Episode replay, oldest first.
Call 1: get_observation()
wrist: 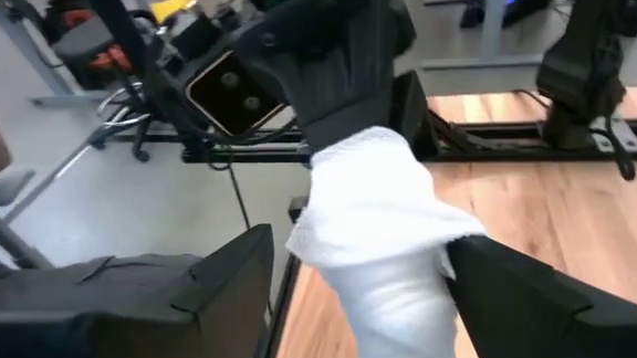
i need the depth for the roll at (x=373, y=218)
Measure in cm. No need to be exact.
roughly 9 cm
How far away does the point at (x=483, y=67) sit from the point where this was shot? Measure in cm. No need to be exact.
roughly 194 cm
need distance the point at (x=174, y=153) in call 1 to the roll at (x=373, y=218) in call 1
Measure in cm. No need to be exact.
roughly 206 cm
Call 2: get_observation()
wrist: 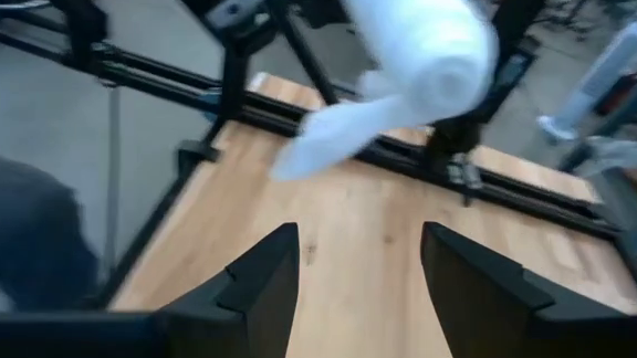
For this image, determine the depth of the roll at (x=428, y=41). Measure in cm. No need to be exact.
roughly 10 cm
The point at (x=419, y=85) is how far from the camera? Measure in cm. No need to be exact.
roughly 10 cm
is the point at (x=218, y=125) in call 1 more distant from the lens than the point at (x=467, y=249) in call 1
yes
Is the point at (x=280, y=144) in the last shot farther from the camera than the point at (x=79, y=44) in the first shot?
no
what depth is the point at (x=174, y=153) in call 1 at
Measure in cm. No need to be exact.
roughly 198 cm
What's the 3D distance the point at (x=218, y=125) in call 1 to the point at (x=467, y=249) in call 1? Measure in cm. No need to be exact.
roughly 15 cm
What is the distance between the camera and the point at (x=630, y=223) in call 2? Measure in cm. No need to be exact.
roughly 139 cm
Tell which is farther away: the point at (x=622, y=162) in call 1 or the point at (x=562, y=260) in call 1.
the point at (x=622, y=162) in call 1
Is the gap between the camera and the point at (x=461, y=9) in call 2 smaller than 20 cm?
yes
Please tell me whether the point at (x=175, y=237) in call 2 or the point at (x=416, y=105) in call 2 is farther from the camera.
the point at (x=175, y=237) in call 2
